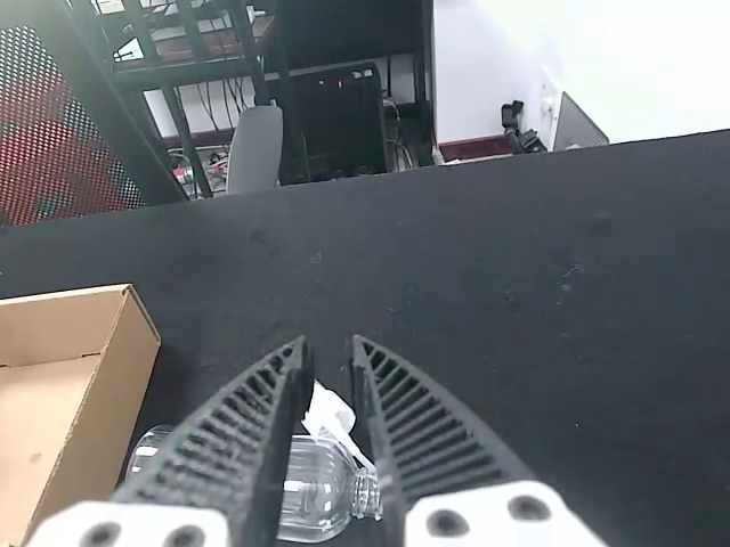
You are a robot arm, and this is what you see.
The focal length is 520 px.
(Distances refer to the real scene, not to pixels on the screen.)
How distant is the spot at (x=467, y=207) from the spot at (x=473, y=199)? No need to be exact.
11 millimetres
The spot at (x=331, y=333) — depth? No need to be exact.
311 millimetres
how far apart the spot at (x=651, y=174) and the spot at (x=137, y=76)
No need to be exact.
1043 millimetres
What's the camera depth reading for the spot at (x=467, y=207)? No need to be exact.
387 millimetres
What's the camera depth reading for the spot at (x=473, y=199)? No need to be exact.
393 millimetres
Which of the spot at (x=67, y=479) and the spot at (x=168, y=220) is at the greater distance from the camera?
the spot at (x=168, y=220)
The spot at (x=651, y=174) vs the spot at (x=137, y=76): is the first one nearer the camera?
yep
